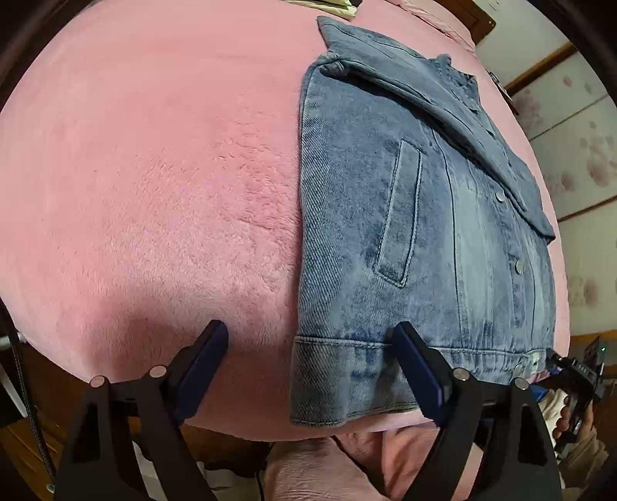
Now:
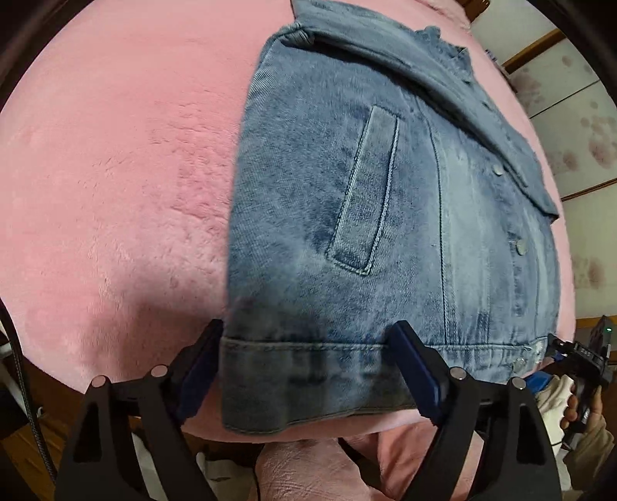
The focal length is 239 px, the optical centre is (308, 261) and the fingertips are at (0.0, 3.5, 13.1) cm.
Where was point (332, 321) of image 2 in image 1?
[380, 325]
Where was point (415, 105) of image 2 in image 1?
[432, 138]
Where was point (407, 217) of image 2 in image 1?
[430, 240]
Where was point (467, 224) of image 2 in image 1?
[475, 247]
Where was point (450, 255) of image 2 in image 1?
[462, 273]
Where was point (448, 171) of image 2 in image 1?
[460, 200]
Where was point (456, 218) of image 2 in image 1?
[466, 241]
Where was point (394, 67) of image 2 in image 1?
[416, 102]
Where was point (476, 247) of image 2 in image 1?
[482, 266]
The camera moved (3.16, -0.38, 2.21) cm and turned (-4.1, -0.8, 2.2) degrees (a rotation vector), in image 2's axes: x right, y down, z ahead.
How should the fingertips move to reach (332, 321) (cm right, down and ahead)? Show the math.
Match in image 1: (380, 325)
Lens distortion: small
Corrected for the turn = (380, 325) rotated by (4.1, 0.8, -2.2) degrees = (385, 304)
Shift in x = 385 - 332 = 53 px
Pixels from centre = 385 - 308 = 77 px
Depth = (focal length * move right - pixels from centre * move ahead) / shift = (239 * 3.16 - 77 * 2.21) / 53 = (755.24 - 170.17) / 53 = 585.07 / 53 = 11.0 cm
Right of the camera = (x - centre x) * depth / focal length = (332 - 308) * 11.0 / 239 = 1.1 cm
Down from the camera = (y - centre y) * depth / focal length = (321 - 261) * 11.0 / 239 = 2.8 cm
Offset = (right, down, depth) - fingertips = (1.1, 2.8, 11.0) - (0.0, 3.5, 13.1) = (1.1, -0.7, -2.1) cm
Between the fingers? maybe
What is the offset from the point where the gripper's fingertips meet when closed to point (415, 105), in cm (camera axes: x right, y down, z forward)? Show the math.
Match in image 1: (432, 138)
Lens distortion: too large to triangulate
Depth ~ 18.0 cm
Right of the camera ~ 10.6 cm
Down from the camera ~ -15.5 cm
Offset = (right, down, depth) - fingertips = (10.6, -15.5, 18.0) - (0.0, 3.5, 13.1) = (10.6, -19.0, 4.9) cm
Between the fingers? no
